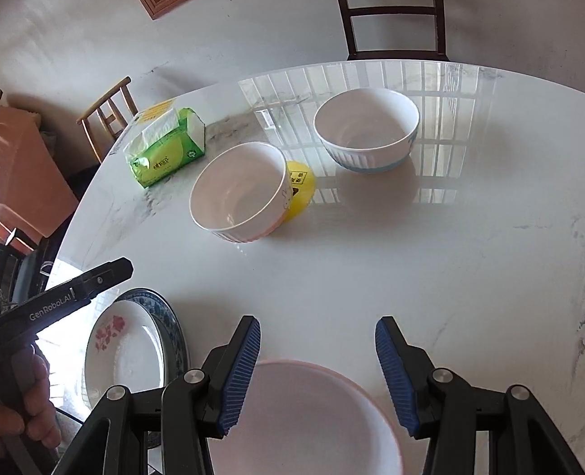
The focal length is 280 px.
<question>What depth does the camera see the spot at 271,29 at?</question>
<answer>In camera coordinates, the spot at 271,29 has a depth of 872 millimeters.</answer>
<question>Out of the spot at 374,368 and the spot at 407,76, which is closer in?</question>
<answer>Looking at the spot at 374,368 and the spot at 407,76, what sits nearer the lens is the spot at 374,368.</answer>
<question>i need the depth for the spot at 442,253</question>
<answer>The spot at 442,253 appears at a camera distance of 239 millimeters.</answer>
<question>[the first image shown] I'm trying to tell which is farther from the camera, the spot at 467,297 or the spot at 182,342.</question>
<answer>Ranking the spot at 467,297 and the spot at 182,342 by depth, the farther comes out as the spot at 182,342.</answer>
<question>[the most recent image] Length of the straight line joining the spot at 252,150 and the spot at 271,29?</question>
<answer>The estimated distance from the spot at 271,29 to the spot at 252,150 is 921 millimeters.</answer>
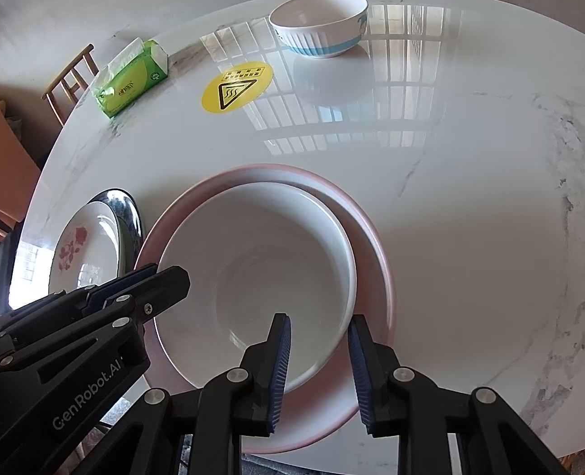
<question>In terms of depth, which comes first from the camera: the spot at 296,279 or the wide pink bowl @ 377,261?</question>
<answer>Comparing how far the spot at 296,279 and the wide pink bowl @ 377,261 are from the camera, the nearer is the wide pink bowl @ 377,261.</answer>
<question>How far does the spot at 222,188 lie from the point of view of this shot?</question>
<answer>From where the picture was taken, the spot at 222,188 is about 159 millimeters away.</answer>
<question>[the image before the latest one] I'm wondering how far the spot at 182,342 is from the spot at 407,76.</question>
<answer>The straight-line distance between the spot at 407,76 and the spot at 182,342 is 502 millimeters.</answer>
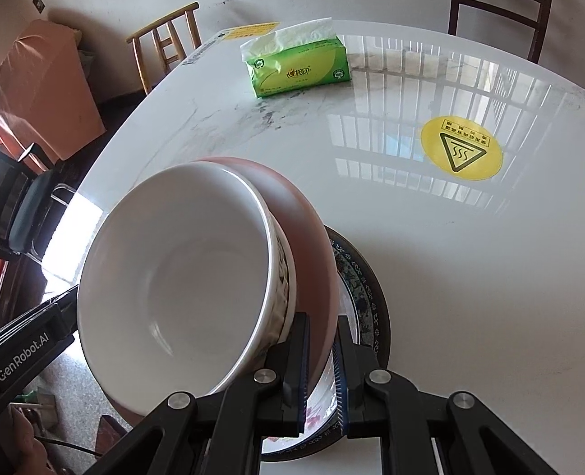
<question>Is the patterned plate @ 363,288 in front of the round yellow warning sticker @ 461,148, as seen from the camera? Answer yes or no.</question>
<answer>Yes</answer>
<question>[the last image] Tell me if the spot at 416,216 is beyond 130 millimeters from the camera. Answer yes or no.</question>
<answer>Yes</answer>
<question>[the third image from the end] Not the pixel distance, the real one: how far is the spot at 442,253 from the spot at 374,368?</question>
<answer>Between the spot at 442,253 and the spot at 374,368, the distance is 126 millimeters.</answer>
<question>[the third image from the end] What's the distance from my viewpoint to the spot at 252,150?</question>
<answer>Seen from the camera, the spot at 252,150 lies at a depth of 309 millimeters.</answer>
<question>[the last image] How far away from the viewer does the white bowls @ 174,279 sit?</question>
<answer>The white bowls @ 174,279 lies at roughly 154 millimeters from the camera.</answer>
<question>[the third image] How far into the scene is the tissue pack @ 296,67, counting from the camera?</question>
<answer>The distance between the lens and the tissue pack @ 296,67 is 313 millimeters.</answer>
